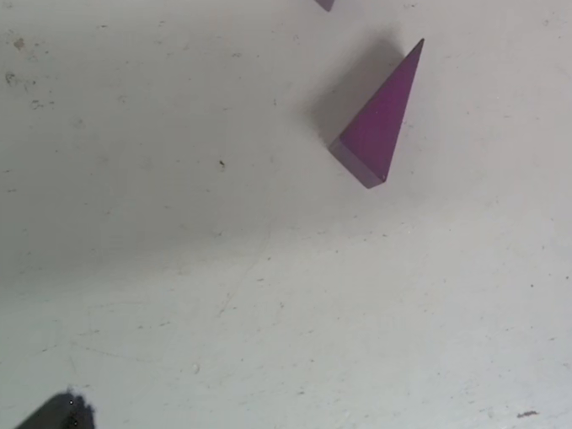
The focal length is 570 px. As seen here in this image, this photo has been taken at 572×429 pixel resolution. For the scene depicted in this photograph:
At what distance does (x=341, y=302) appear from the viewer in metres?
0.256

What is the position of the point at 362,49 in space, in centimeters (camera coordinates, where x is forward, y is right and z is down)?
(26.4, 3.7, -7.5)

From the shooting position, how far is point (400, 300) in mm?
258

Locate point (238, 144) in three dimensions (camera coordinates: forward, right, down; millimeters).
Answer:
(256, -20, -30)

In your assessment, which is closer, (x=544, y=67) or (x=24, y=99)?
(x=24, y=99)

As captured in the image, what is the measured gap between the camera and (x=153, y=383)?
0.249m

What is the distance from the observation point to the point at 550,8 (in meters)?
0.273

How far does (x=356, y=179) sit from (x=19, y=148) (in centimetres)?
14.0

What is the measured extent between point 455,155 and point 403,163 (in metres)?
0.026

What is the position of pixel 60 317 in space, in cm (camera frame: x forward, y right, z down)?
(24.7, -8.5, 3.4)

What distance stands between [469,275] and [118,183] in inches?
6.26

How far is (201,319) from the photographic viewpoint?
0.824 ft

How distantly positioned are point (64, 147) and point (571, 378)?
0.243 m

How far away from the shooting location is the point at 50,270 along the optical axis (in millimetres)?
248

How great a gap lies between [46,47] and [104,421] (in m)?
0.143

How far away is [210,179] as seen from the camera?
0.255 metres

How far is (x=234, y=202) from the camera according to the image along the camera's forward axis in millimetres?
255

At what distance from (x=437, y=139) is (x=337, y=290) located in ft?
0.264

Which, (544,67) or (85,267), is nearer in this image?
(85,267)

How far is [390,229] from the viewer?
0.852 ft
